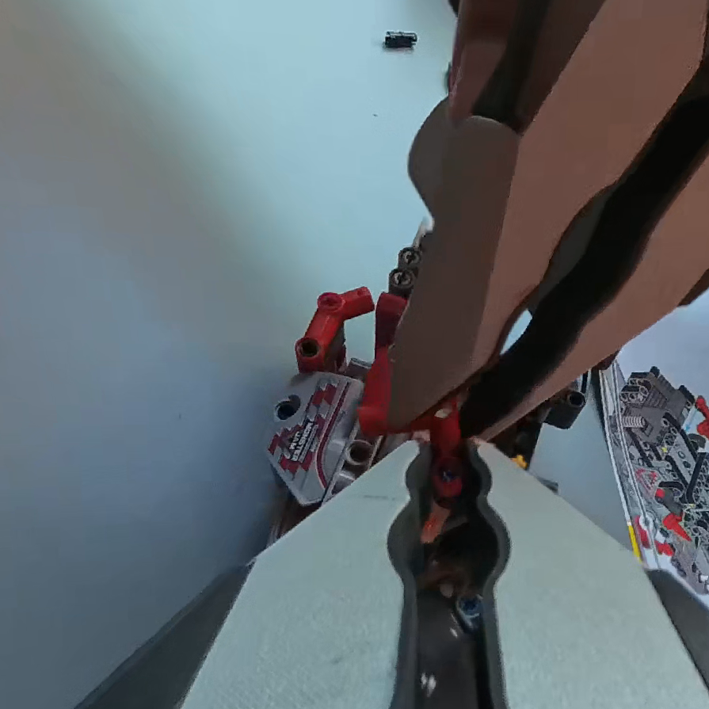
Looking at the point at x=670, y=298 and the pale grey table at x=151, y=93, the camera sits closer to the point at x=670, y=298.
In the comparison between the point at x=14, y=478 and the point at x=134, y=47, the closer to the camera is the point at x=14, y=478.
Straight-line distance, the pale grey table at x=151, y=93 to the point at x=134, y=47: 1 in.
Weighing the point at x=160, y=343 against the point at x=662, y=180 for camera distance, the nearer is the point at x=662, y=180.
Of the two, the point at x=3, y=228 and the point at x=440, y=112, the one nearest the camera is the point at x=440, y=112.
The estimated distance from the point at x=662, y=180 to the point at x=14, y=478 is 7 in.
